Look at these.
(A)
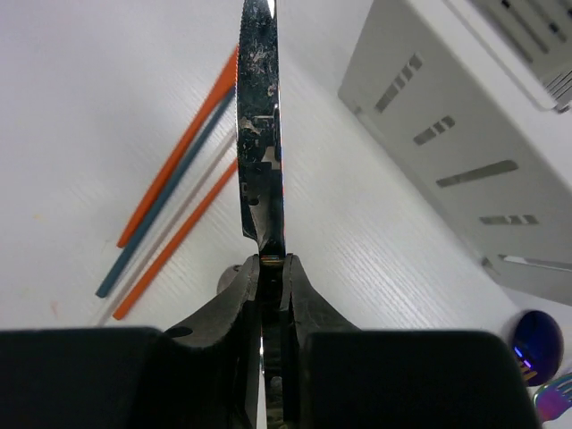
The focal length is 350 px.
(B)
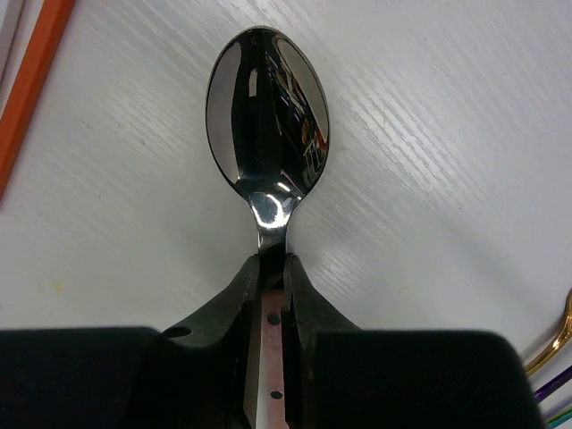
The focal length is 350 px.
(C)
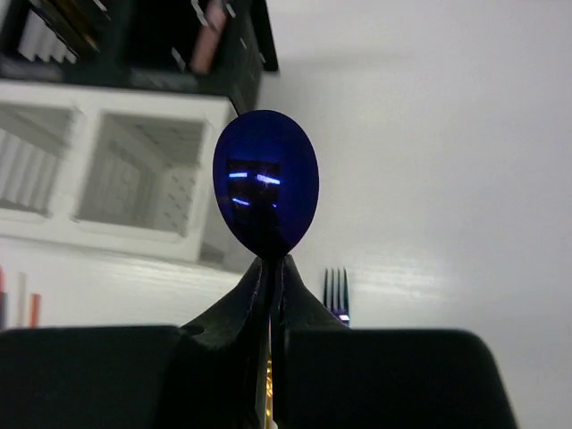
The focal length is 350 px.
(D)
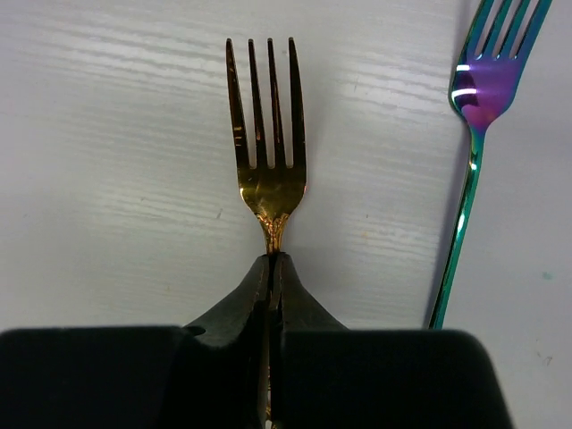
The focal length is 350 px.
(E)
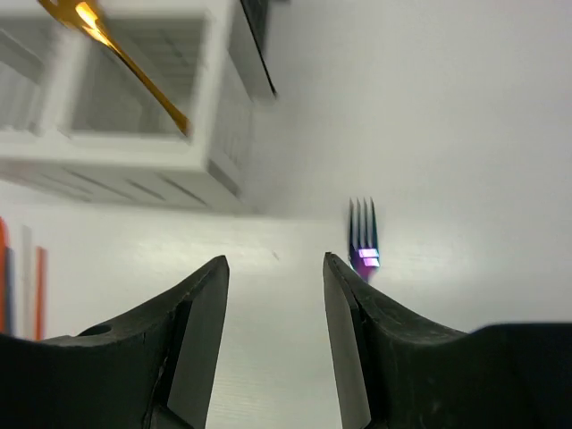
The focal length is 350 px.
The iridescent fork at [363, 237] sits 29 cm from the camera.
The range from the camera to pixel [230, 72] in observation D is 13 cm.
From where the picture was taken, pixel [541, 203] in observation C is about 32 cm away.
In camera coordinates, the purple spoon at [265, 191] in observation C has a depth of 12 cm.
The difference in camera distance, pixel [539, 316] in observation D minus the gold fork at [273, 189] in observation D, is 2 cm.
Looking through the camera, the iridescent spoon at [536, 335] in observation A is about 25 cm away.
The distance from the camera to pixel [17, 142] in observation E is 20 cm.
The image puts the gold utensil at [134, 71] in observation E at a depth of 21 cm.
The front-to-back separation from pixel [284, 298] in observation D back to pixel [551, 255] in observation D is 5 cm.
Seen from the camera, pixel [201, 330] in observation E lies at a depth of 10 cm.
